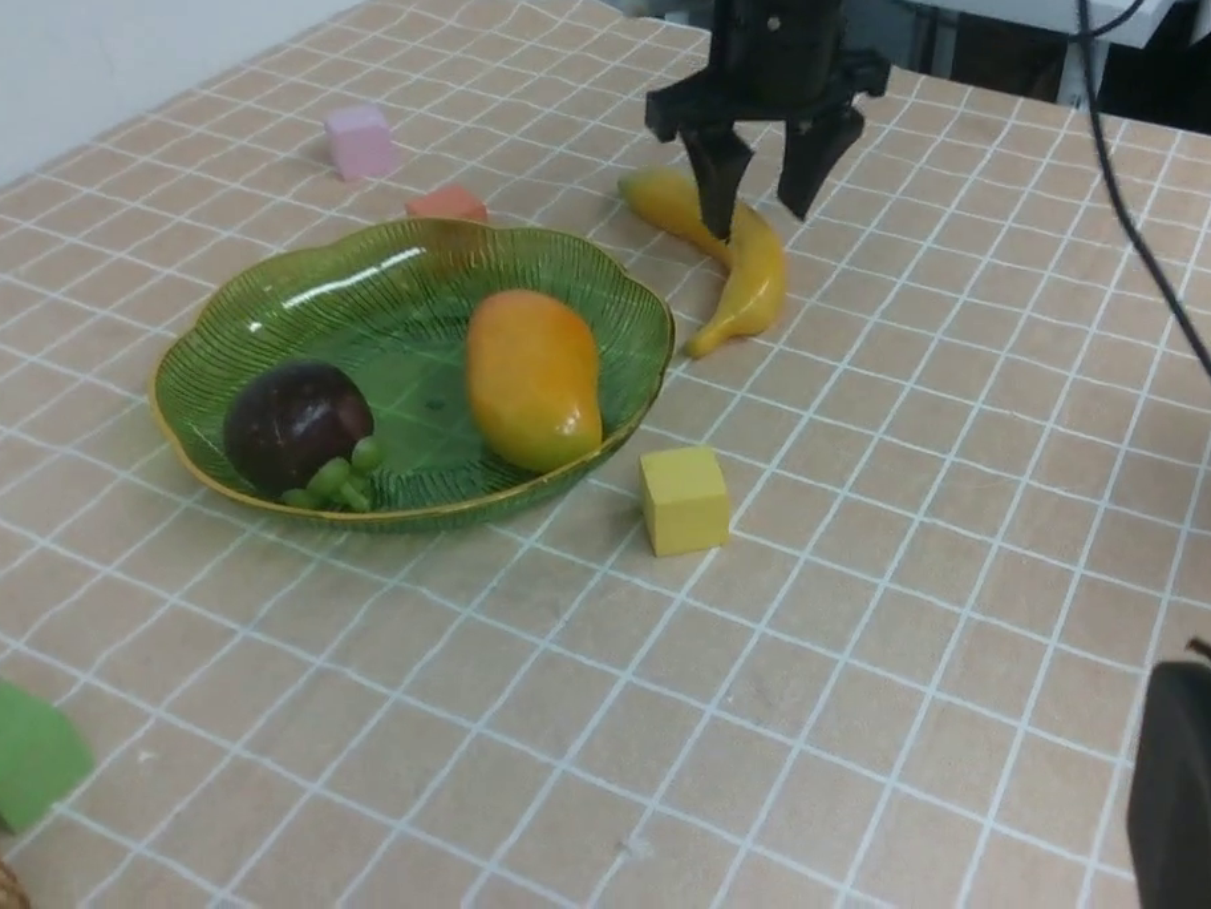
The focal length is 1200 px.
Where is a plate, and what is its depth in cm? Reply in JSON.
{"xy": [337, 298], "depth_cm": 67.8}
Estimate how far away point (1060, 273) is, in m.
0.774
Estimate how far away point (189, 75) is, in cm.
93.3
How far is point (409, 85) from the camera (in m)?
0.979
